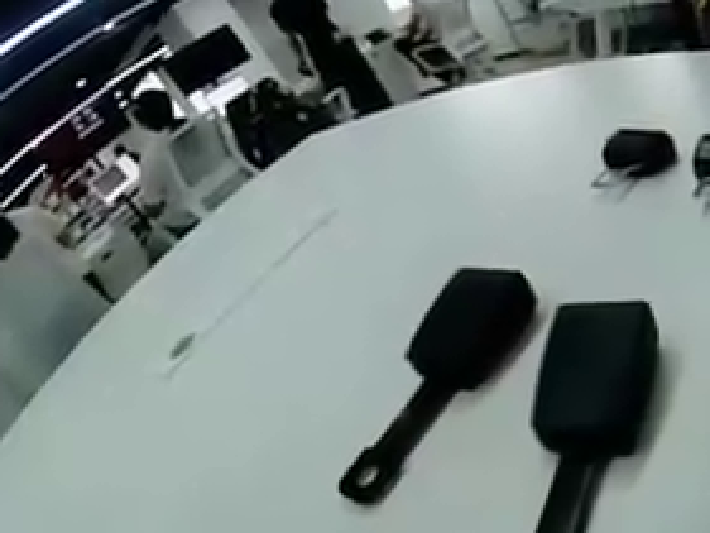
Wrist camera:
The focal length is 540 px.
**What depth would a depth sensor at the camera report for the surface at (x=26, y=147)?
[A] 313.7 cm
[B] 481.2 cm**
[B] 481.2 cm

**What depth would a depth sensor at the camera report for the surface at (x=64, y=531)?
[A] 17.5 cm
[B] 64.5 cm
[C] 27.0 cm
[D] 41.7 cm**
[D] 41.7 cm

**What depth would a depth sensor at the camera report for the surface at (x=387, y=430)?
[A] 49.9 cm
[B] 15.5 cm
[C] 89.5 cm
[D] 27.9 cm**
[D] 27.9 cm

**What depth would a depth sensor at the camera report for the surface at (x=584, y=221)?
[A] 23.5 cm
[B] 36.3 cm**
[B] 36.3 cm

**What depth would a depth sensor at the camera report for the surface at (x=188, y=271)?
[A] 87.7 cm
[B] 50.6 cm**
[A] 87.7 cm

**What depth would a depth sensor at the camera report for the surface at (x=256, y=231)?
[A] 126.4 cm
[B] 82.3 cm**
[B] 82.3 cm

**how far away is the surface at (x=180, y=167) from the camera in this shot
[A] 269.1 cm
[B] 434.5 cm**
[A] 269.1 cm

